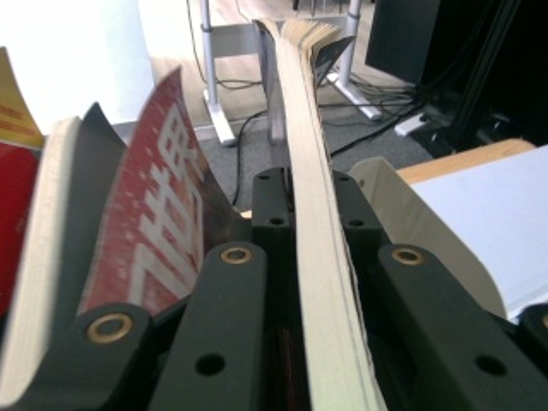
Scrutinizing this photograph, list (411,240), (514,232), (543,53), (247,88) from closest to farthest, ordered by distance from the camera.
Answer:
(411,240) < (514,232) < (543,53) < (247,88)

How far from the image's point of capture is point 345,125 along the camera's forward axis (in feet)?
6.039

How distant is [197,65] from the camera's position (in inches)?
89.48

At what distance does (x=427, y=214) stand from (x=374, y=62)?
2.073 meters

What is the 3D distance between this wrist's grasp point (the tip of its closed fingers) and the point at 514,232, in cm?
43.2

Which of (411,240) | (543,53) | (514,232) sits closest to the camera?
(411,240)

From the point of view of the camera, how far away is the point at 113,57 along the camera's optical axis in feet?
4.802

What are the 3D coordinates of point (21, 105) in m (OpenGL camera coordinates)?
(-0.089, 0.035, -0.130)

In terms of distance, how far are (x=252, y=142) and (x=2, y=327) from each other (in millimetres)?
1630

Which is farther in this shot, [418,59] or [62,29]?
[418,59]

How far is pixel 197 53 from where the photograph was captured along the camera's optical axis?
7.740 ft

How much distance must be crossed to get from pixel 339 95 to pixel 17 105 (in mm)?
2073

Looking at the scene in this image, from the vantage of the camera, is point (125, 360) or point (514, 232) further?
point (514, 232)

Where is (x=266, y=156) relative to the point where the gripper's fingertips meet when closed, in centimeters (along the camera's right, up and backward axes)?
(-4.5, 21.7, -153.2)

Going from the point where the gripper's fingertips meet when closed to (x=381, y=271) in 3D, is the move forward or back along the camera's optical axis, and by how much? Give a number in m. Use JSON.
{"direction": "back", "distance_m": 0.040}

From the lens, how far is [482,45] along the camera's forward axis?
1.534 meters

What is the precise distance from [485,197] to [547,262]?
110mm

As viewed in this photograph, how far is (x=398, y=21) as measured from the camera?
178.7 cm

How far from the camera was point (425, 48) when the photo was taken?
1683mm

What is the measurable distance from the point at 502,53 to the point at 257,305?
5.499 feet

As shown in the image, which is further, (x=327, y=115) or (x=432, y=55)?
(x=327, y=115)

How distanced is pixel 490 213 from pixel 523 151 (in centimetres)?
20.1

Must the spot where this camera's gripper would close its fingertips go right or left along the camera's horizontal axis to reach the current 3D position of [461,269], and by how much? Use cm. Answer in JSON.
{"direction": "right", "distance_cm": 9.3}

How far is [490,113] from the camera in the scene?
73.58 inches

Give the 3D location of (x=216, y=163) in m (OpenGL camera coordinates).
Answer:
(-0.245, 0.179, -1.593)

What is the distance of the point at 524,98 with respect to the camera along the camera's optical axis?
1445mm

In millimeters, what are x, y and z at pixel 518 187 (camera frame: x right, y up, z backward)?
(332, 24, -500)
